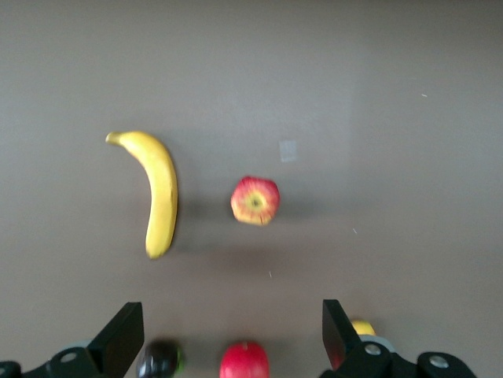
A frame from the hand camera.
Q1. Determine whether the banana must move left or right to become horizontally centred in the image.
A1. right

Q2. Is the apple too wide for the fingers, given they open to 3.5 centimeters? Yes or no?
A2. Yes

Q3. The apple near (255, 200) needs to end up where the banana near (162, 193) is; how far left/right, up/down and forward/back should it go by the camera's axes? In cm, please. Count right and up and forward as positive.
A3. -12.9, +0.9, +1.8

